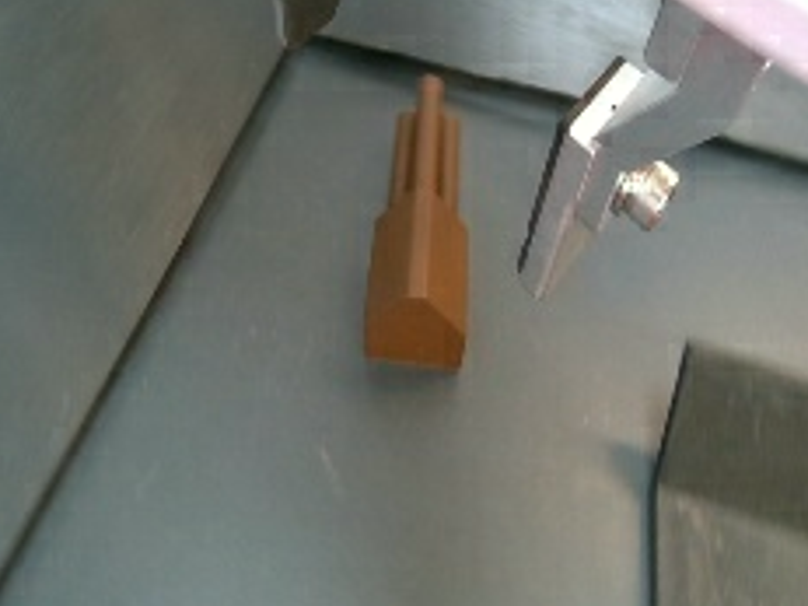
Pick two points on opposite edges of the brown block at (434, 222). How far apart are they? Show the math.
Real span ≈ 3.4 cm
Edge pixels: (380, 218), (464, 225)
Apparent span = √((464 − 380)² + (225 − 218)²) = 84 px
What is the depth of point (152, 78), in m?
0.25
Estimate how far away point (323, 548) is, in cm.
19.0
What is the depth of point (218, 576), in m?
0.19
